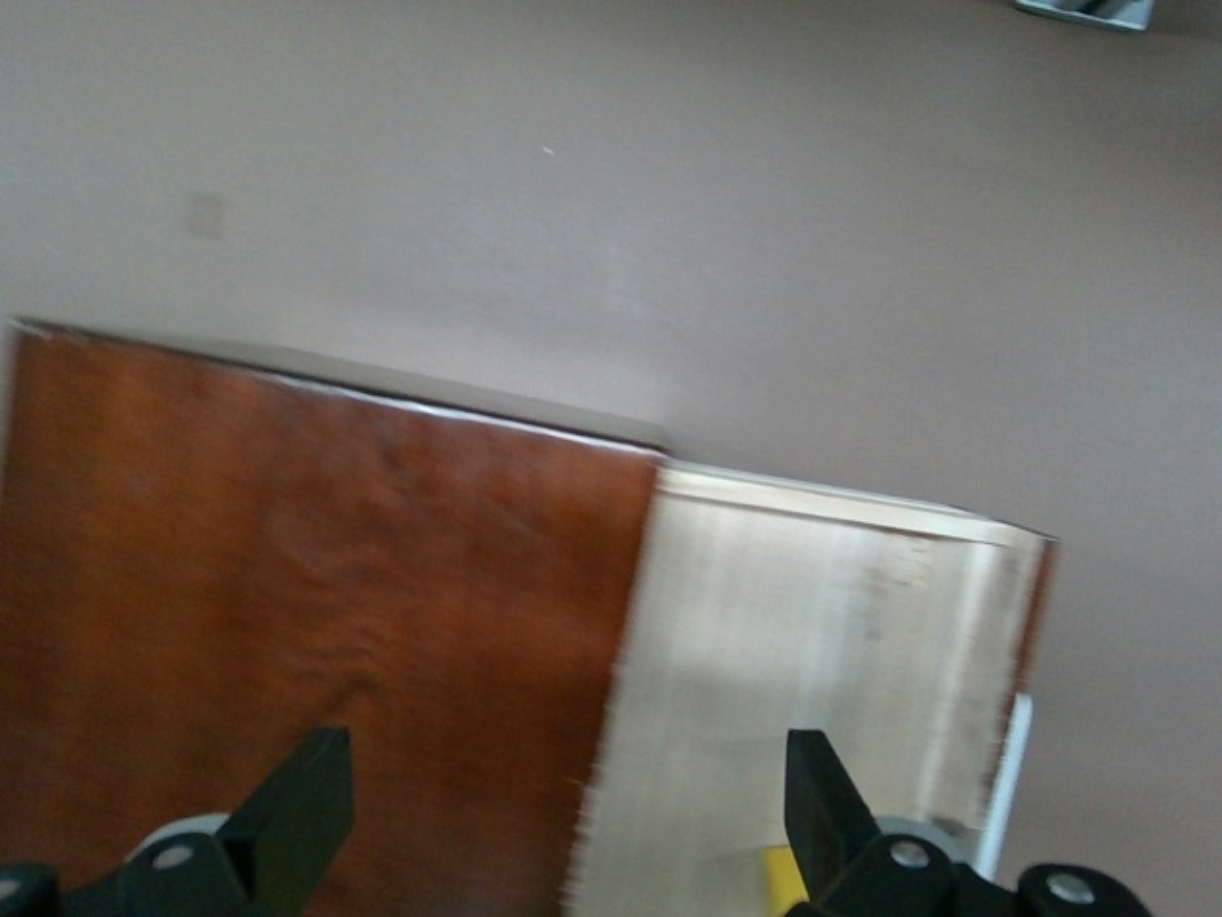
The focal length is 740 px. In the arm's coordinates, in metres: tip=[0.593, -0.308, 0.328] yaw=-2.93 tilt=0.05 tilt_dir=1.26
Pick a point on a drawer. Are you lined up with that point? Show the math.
Drawer: pixel (823, 631)
Spot straight below the gripper: (599, 583)
Error right in the image ≈ 0.113 m
Error up in the image ≈ -0.058 m
Image right, in the arm's axes = (cos(yaw), sin(yaw)) = (cos(-2.93), sin(-2.93)) = (-0.978, -0.210)
Image up, in the arm's axes = (-sin(yaw), cos(yaw)) = (0.210, -0.978)
Move = error right × image right + error up × image up = 0.113 × (-0.978, -0.210) + (-0.058) × (0.210, -0.978) = (-0.123, 0.033) m
Target = tip + move = (0.593, -0.308) + (-0.123, 0.033) = (0.470, -0.275) m
Length of the move = √((-0.123)² + 0.033²) = 0.127 m
Lined up (within 0.02 m)? 0.127 ≥ 0.02, so no
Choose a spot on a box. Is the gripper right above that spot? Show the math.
Box: pixel (325, 595)
Spot straight below the gripper: (599, 583)
Error right in the image ≈ -0.109 m
Error up in the image ≈ -0.004 m
Image right, in the arm's axes = (cos(yaw), sin(yaw)) = (cos(-2.93), sin(-2.93)) = (-0.978, -0.210)
Image up, in the arm's axes = (-sin(yaw), cos(yaw)) = (0.210, -0.978)
Move = error right × image right + error up × image up = -0.109 × (-0.978, -0.210) + (-0.004) × (0.210, -0.978) = (0.106, 0.027) m
Target = tip + move = (0.593, -0.308) + (0.106, 0.027) = (0.699, -0.281) m
Length of the move = √(0.106² + 0.027²) = 0.109 m
Lined up (within 0.02 m)? 0.109 ≥ 0.02, so no
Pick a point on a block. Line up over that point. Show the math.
Block: pixel (779, 877)
Spot straight below the gripper: (599, 583)
Error right in the image ≈ 0.090 m
Error up in the image ≈ -0.192 m
Image right, in the arm's axes = (cos(yaw), sin(yaw)) = (cos(-2.93), sin(-2.93)) = (-0.978, -0.210)
Image up, in the arm's axes = (-sin(yaw), cos(yaw)) = (0.210, -0.978)
Move = error right × image right + error up × image up = 0.090 × (-0.978, -0.210) + (-0.192) × (0.210, -0.978) = (-0.128, 0.169) m
Target = tip + move = (0.593, -0.308) + (-0.128, 0.169) = (0.465, -0.139) m
Length of the move = √((-0.128)² + 0.169²) = 0.212 m
Already lined up (within 0.02 m)? 0.212 ≥ 0.02, so no
